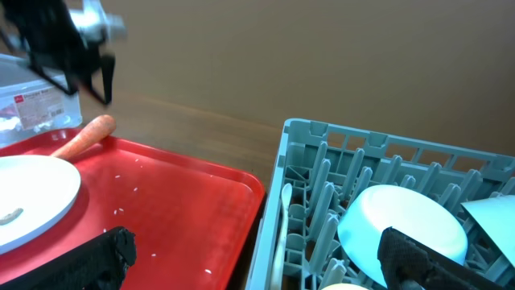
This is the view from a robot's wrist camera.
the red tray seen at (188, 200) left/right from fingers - 9.5 centimeters left
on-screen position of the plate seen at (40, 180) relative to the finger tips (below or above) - above
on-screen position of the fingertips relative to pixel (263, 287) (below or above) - above
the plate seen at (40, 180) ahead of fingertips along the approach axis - 22.7 centimeters
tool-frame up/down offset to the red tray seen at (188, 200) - 15.3 centimeters down
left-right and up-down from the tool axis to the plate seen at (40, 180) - 29.5 centimeters left and 12.0 centimeters down
